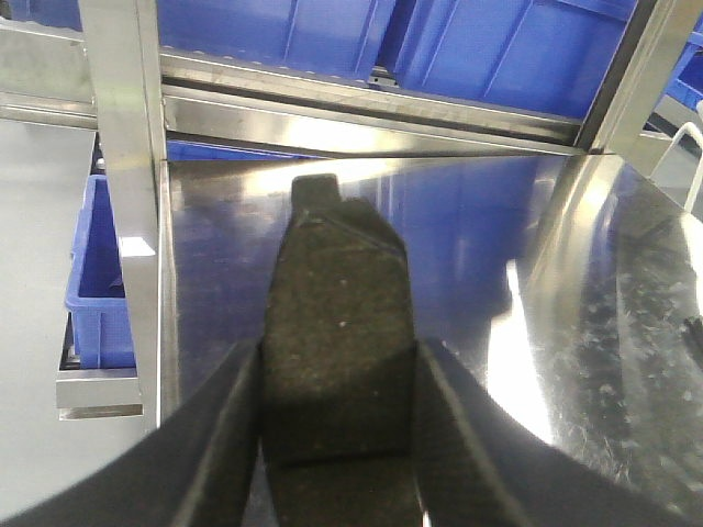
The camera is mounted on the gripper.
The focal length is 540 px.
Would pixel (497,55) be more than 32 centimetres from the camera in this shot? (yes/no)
Yes.
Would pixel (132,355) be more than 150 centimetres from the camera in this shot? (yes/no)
No.
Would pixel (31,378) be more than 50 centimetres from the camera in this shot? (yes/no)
Yes.
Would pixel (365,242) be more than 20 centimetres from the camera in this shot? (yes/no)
No.
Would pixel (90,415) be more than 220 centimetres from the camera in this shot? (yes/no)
No.
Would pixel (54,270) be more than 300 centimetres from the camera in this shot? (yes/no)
No.
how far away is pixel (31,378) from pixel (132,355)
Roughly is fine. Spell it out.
Thirty-eight centimetres.
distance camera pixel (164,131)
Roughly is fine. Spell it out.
Fifty-eight centimetres.
